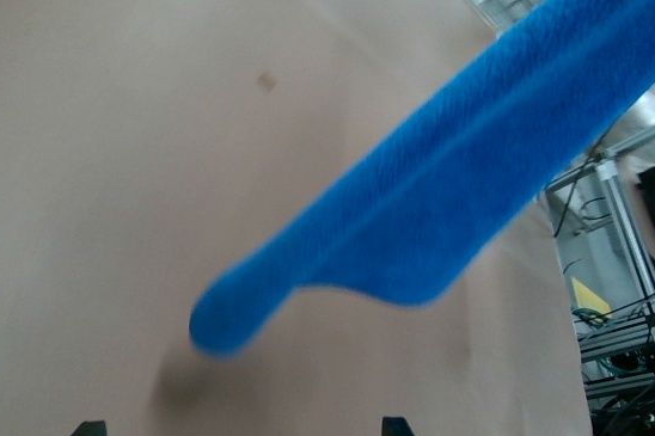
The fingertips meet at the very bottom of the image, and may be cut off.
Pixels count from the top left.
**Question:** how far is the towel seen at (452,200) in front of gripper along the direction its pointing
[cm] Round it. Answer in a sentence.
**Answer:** The towel seen at (452,200) lies ahead of the gripper tips, along the gripper axis, by 11 centimeters.

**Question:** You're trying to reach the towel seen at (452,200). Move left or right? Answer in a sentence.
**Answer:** In the photo, the towel seen at (452,200) is found to the right of the gripper.

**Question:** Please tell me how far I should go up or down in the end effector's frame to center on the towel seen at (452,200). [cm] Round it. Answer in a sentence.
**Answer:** For the arm to point straight at the towel seen at (452,200), its up/down shift in the gripper's own frame is 8 centimeters up.

